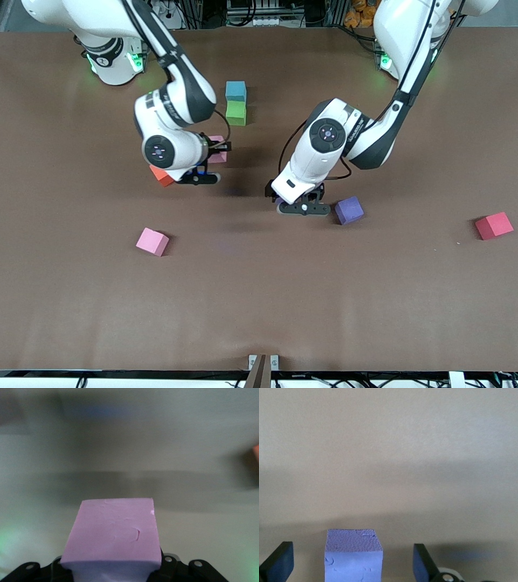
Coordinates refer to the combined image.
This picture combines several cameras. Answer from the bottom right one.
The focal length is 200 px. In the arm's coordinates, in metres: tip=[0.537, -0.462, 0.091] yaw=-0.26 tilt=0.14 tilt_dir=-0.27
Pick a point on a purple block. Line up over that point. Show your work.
Purple block: pixel (353, 563)
Where the gripper would land: (347, 518)
Gap right in the image ~ 0.002 m
Gap up in the image ~ -0.028 m
Image right, in the arm's axes = (cos(yaw), sin(yaw)) = (cos(-0.26), sin(-0.26)) = (0.966, -0.257)
Image up, in the arm's axes = (-sin(yaw), cos(yaw)) = (0.257, 0.966)
Move = gap right * image right + gap up * image up = 0.002 * (0.966, -0.257) + (-0.028) * (0.257, 0.966) = (-0.005, -0.028) m
Target = tip + move = (0.537, -0.462) + (-0.005, -0.028) = (0.532, -0.490) m
Length of the move = sqrt((-0.005)**2 + (-0.028)**2) = 0.028 m
Lined up to begin with (within 0.02 m)? 0.028 >= 0.02, so no
